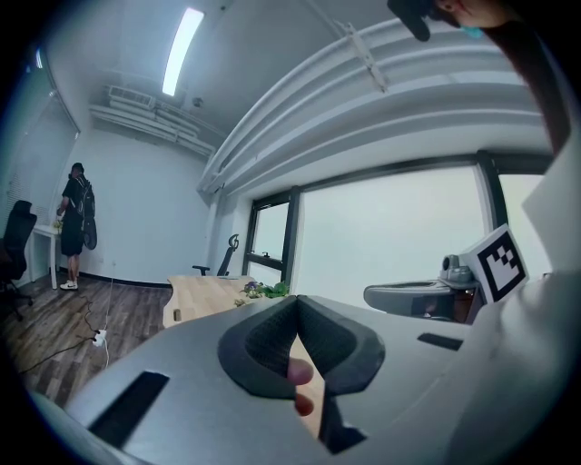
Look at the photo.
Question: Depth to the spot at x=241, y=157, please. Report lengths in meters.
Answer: The depth is 1.370 meters.

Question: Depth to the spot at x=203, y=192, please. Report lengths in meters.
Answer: The depth is 2.463 meters.

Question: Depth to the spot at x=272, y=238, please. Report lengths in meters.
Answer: The depth is 1.773 meters.

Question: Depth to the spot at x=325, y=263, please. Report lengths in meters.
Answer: The depth is 1.205 meters.

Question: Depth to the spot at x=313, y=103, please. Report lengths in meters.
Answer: The depth is 0.694 meters.

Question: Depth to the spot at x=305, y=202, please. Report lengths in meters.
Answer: The depth is 1.497 meters.

